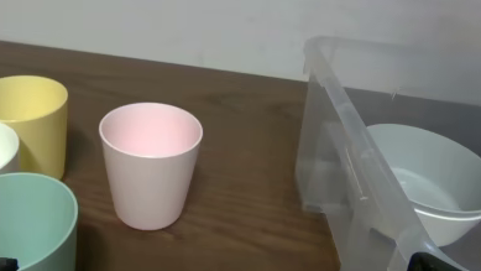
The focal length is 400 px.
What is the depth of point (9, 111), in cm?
35.6
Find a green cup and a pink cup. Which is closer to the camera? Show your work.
Green cup: at (8, 218), depth ≈ 25.4 cm
Pink cup: at (150, 131), depth ≈ 34.2 cm
Depths: 25.4 < 34.2
Closer: green cup
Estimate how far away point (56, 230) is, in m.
0.252
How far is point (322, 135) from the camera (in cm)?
31.9
